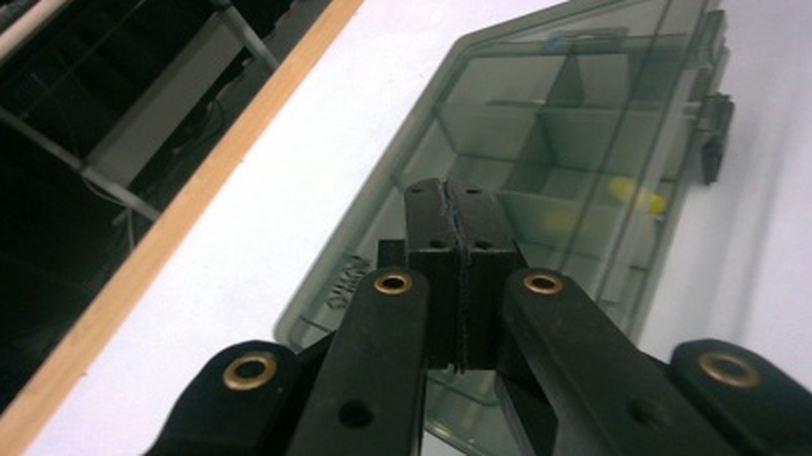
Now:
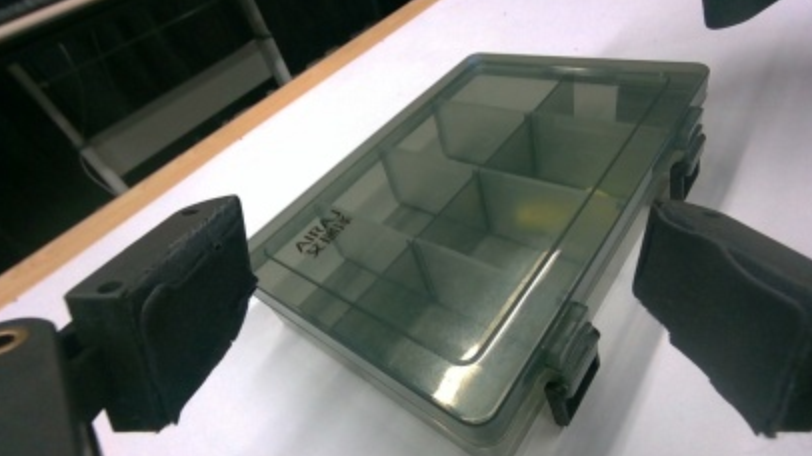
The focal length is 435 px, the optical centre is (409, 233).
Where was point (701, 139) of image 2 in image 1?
[730, 108]
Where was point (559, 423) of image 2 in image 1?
hidden
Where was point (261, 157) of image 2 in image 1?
[267, 179]
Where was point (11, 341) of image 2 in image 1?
on the gripper
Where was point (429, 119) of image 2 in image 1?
[432, 125]
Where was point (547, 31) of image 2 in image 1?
out of view
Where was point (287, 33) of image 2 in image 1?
out of view
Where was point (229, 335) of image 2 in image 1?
on the gripper
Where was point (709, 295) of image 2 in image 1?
on the gripper
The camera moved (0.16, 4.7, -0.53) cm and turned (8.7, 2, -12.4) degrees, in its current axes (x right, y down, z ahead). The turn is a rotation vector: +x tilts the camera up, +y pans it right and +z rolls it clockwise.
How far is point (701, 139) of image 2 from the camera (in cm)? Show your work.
Match in image 1: (730, 108)
Lens distortion: small
With the camera's turn undone = (730, 108) rotated by (-8.7, -2, 12.4) degrees = (713, 245)
Parallax in y = 245 - 139 = 106 px
Pixels from centre = 245 - 233 = 12 px
Depth = (focal length · move down - pixels from centre · move ahead) / parallax = (435 · 4.7 - 12 · (-0.53)) / 106 = (2044.5 - (-6.36)) / 106 = 2050.86 / 106 = 19.3 cm
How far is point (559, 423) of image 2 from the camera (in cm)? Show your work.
Match in image 1: hidden, so can't triangulate
Estimated depth ≈ 14.4 cm
